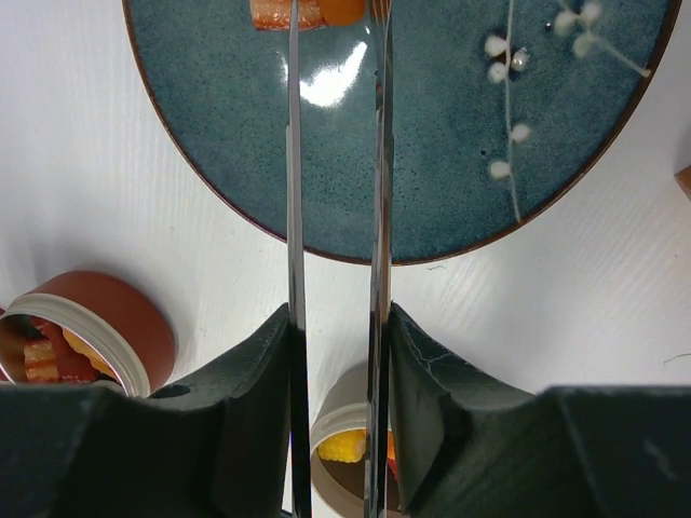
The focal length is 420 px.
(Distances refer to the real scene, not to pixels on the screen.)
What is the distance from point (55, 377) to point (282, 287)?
191 mm

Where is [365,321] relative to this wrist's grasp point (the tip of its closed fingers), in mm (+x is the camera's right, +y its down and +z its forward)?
(14, 21, 115)

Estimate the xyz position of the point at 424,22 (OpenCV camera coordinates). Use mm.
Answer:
(33, -98, 172)

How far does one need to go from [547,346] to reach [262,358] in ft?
0.660

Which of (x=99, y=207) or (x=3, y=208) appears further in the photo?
(x=3, y=208)

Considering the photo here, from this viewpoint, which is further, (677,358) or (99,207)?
(99,207)

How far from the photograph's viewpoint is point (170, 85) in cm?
19.8

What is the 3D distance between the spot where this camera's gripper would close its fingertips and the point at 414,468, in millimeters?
80

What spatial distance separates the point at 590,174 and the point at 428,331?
12.2 cm

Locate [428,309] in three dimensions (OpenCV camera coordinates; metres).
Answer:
(0.049, 0.029, 0.248)

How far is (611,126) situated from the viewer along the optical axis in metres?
0.156

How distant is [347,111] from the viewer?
0.197 metres

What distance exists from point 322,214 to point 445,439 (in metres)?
0.173

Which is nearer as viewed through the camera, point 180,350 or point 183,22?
point 183,22

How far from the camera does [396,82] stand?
18.5 cm

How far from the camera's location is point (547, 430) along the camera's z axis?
0.033 m

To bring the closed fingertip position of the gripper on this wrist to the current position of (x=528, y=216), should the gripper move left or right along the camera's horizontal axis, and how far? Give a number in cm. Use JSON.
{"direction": "right", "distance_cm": 8.0}

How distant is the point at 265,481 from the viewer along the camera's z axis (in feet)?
0.242

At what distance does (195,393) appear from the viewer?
2.73 inches

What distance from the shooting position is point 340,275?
25.3cm

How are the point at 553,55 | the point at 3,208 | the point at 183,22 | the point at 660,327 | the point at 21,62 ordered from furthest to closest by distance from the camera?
the point at 3,208
the point at 21,62
the point at 660,327
the point at 183,22
the point at 553,55

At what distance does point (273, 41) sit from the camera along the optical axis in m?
0.190

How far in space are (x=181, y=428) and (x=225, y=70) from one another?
19.4cm

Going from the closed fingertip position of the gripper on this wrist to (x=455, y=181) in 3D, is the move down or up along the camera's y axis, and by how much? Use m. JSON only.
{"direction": "up", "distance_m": 0.053}

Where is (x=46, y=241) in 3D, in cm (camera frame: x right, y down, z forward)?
(-21.8, -1.4, 30.4)

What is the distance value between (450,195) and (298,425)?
126 mm

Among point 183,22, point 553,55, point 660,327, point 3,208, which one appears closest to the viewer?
point 553,55
